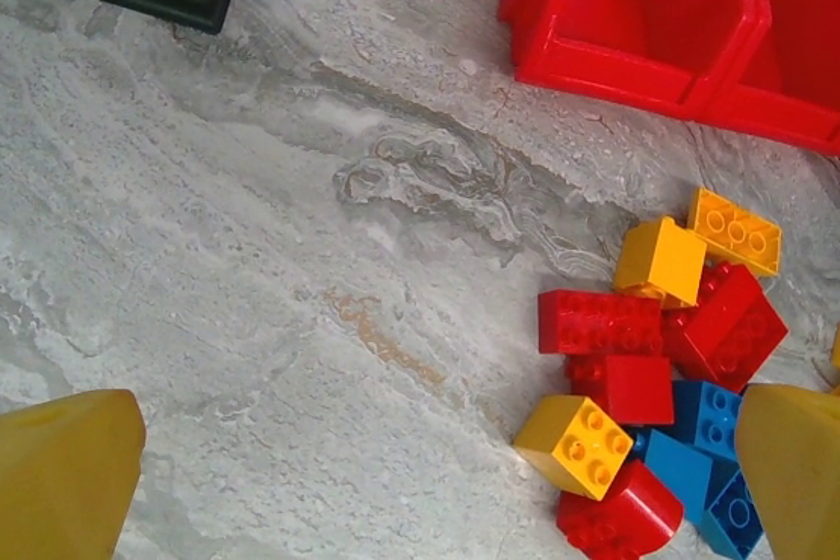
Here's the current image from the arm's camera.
Does a rightward nudge carry the tray at <618, 76> toward the centre or away from the centre of the image?
away from the centre
Sweeping sideways from the photo's centre, which direction gets you to the tray at <618, 76> before you hit the edge, right or left?
right
Which side of the gripper, right or left, faces toward the legos in the camera image?
right
